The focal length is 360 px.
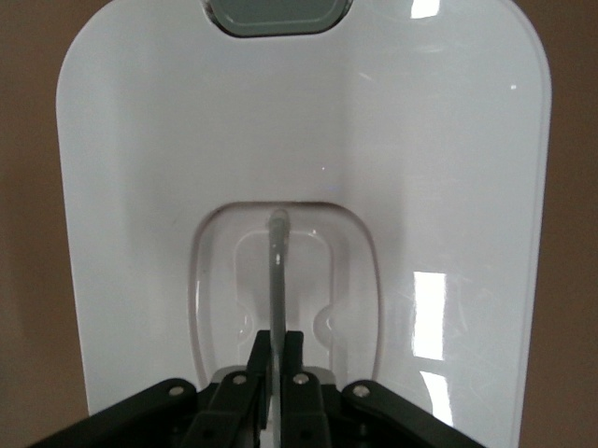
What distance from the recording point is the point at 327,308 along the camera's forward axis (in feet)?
0.59

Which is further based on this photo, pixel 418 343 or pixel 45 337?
pixel 45 337

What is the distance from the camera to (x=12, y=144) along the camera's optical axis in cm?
35.1

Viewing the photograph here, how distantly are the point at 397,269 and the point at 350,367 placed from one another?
5.7 centimetres

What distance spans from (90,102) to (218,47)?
0.232 ft

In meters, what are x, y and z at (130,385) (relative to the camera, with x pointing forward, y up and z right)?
(0.208, -0.091, -0.099)

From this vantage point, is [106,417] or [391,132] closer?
[106,417]

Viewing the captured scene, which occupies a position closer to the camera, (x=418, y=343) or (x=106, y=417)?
(x=106, y=417)

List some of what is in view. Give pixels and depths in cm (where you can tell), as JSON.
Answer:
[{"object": "thin clear handle", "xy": [277, 271]}, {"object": "white lid", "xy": [449, 188], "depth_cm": 16.6}]

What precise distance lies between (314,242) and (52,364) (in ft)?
1.22

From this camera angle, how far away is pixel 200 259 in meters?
0.19

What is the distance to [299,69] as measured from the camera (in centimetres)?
16.4

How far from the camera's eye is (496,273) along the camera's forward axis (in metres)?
0.17

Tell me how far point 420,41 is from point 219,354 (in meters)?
0.18

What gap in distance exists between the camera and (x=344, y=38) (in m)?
0.16

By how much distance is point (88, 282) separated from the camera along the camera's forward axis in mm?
198

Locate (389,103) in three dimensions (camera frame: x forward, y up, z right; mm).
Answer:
(162, 56, 39)

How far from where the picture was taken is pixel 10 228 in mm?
365
